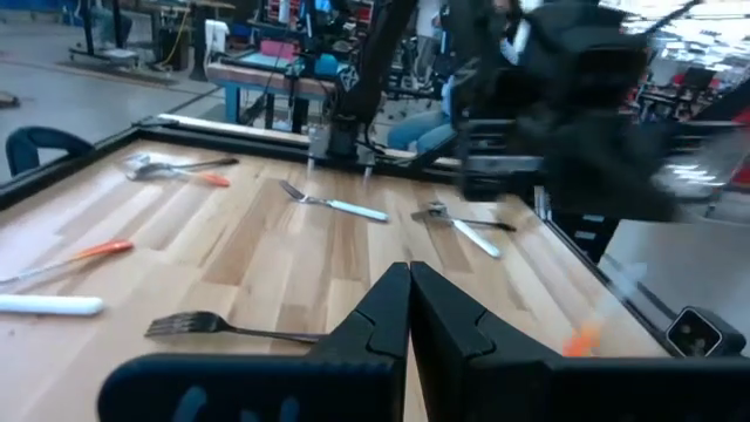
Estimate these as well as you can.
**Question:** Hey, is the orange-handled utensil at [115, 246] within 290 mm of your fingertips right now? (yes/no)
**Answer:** No.

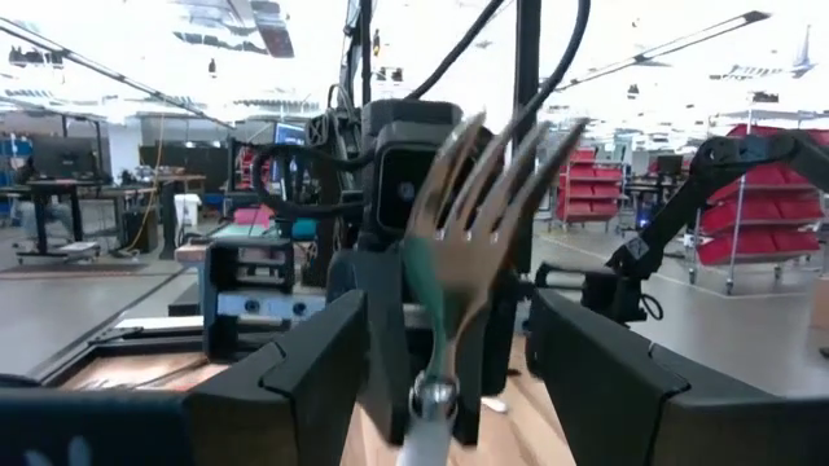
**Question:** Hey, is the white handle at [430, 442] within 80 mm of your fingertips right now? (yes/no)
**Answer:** Yes.

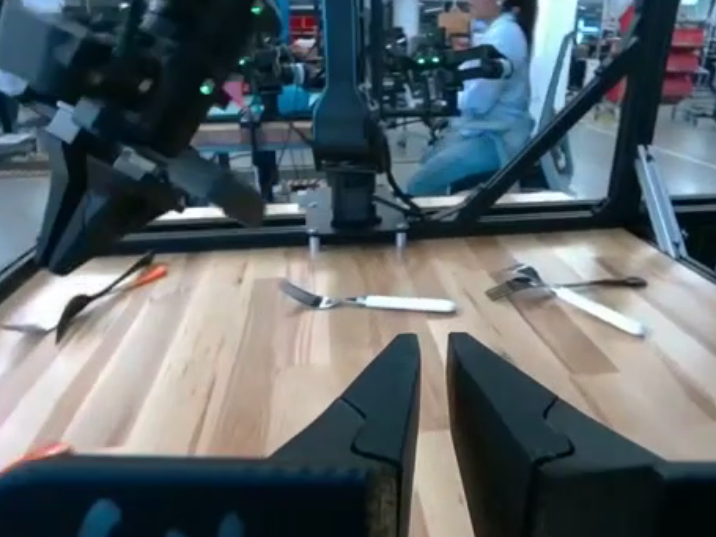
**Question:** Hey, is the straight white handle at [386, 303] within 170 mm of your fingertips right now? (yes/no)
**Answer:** No.

